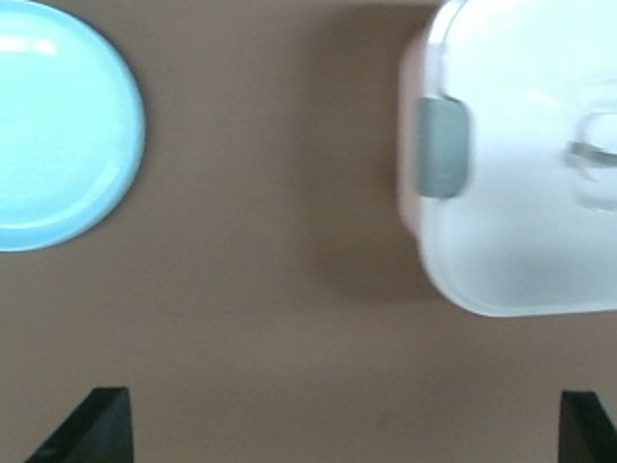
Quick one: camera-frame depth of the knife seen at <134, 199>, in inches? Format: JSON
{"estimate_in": null}
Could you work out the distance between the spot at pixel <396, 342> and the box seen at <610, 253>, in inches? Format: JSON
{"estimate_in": 8.6}
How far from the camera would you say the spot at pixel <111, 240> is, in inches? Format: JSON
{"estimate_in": 23.5}
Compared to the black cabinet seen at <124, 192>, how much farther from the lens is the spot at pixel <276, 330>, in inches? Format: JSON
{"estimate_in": null}
